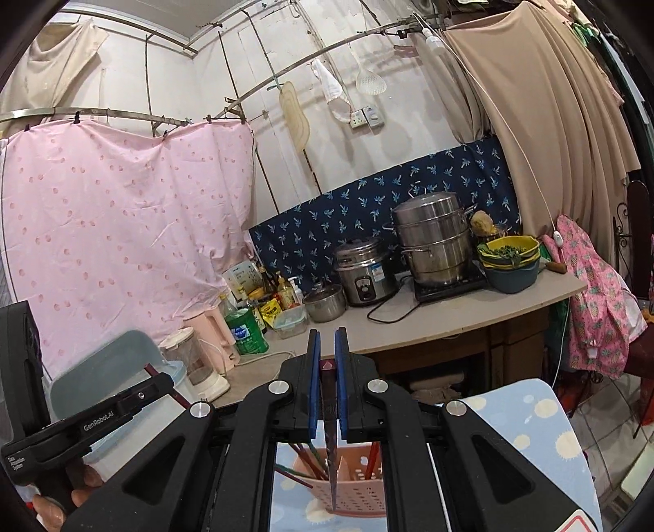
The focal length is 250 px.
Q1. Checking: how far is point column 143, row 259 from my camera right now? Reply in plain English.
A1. Close to 29.4 inches.

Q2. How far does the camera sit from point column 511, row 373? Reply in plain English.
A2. 30.4 inches from the camera.

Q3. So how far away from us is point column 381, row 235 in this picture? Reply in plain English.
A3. Point column 381, row 235 sits about 48.3 inches away.

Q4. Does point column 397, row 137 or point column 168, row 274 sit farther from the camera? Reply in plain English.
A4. My answer is point column 397, row 137.

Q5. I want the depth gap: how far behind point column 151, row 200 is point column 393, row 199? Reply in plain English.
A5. by 12.5 inches

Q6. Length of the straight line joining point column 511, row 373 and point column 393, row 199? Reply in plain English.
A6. Estimated: 37.4 inches.

